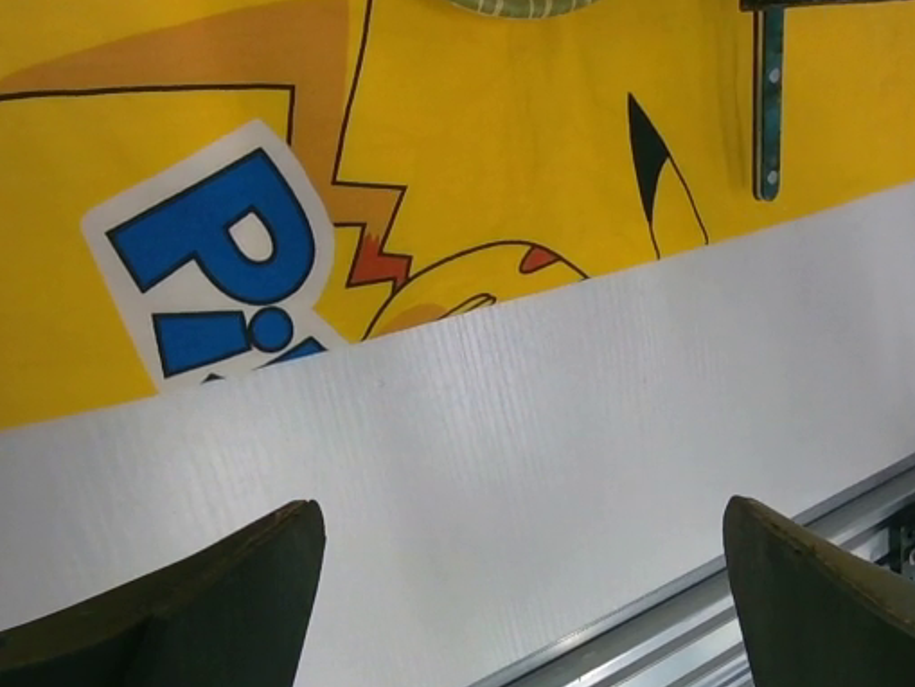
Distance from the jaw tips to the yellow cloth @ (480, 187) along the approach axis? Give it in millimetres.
Roughly 190 mm ahead of the tips.
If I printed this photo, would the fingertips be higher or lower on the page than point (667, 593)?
In the photo, the fingertips appear higher than point (667, 593).
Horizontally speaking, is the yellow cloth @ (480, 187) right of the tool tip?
no
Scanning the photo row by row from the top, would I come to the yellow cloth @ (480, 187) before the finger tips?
Yes.
